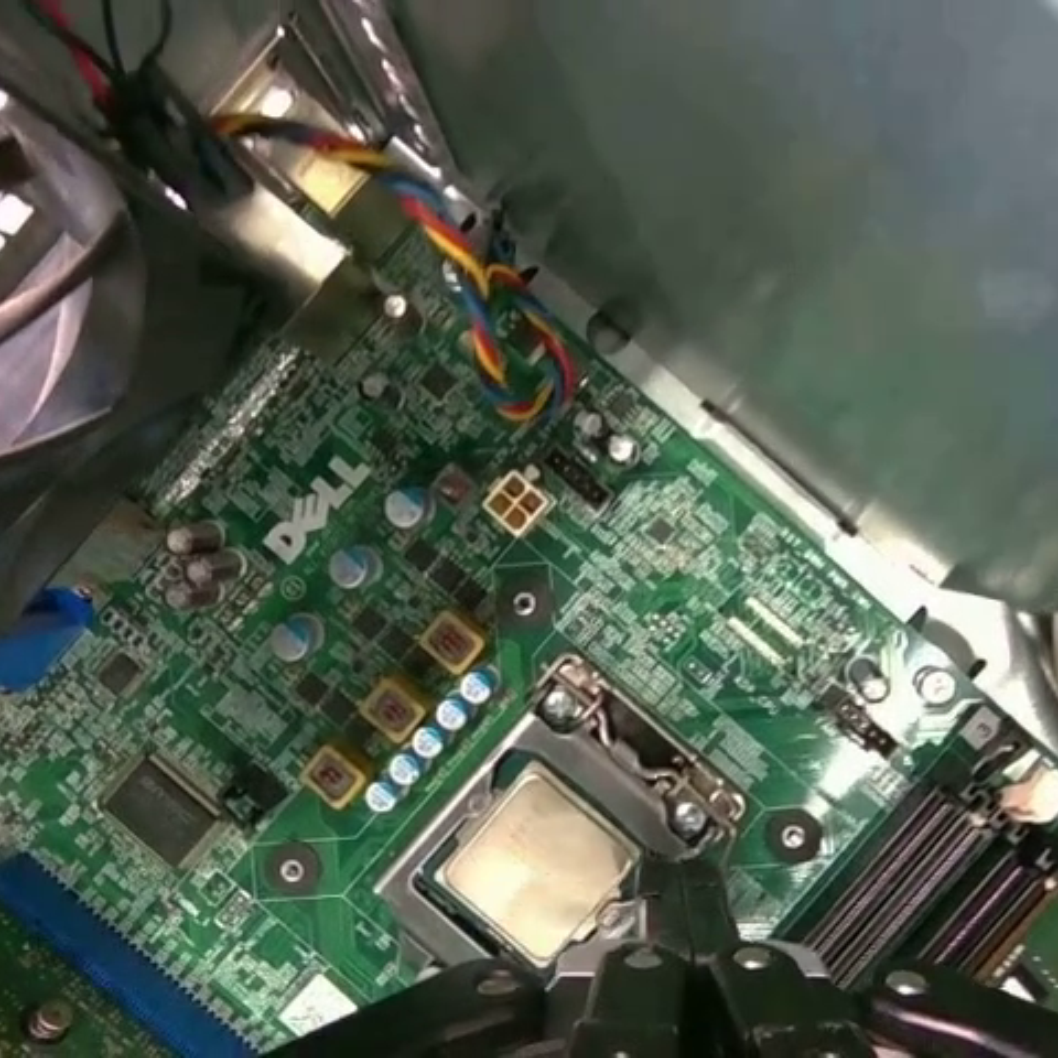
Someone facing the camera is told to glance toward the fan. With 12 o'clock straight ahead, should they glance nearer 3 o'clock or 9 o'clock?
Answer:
3 o'clock.
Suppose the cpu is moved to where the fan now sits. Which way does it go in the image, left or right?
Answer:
Left.
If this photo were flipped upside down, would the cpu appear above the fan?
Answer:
Yes.
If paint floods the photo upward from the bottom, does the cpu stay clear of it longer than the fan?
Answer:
No.
